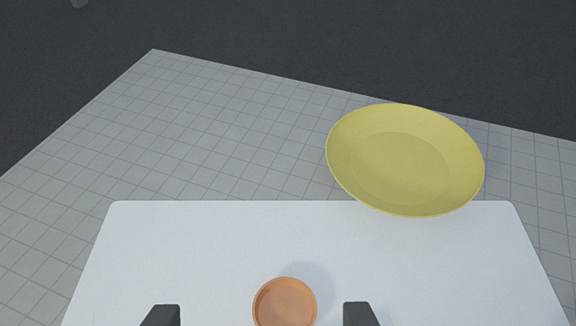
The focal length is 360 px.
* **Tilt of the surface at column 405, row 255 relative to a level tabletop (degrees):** 0 degrees
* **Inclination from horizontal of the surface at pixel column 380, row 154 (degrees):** 0 degrees
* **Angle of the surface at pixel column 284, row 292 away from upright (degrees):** 90 degrees
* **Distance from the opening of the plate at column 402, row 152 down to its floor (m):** 0.031 m
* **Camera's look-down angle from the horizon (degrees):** 49 degrees
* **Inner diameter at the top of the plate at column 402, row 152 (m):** 0.239 m
